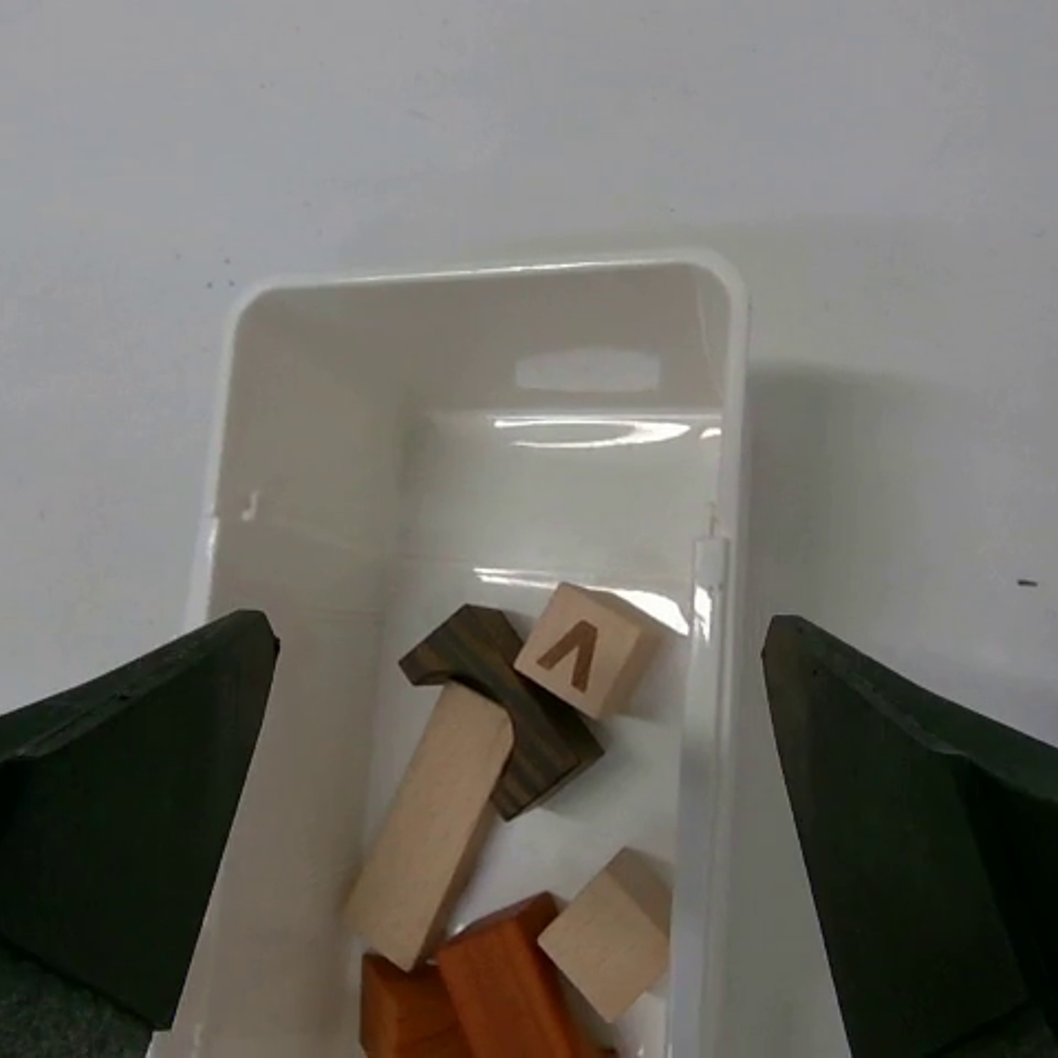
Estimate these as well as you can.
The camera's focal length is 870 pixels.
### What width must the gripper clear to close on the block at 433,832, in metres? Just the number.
0.032

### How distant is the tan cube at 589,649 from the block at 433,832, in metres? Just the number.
0.082

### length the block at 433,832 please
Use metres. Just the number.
0.087

